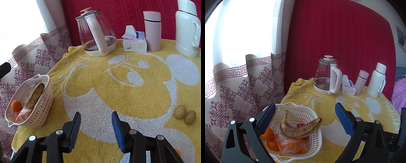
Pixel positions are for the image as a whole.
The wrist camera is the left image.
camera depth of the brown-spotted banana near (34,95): 17 cm
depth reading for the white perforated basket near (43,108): 19 cm
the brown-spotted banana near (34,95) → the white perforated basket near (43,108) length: 4 cm
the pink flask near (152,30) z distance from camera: 26 cm
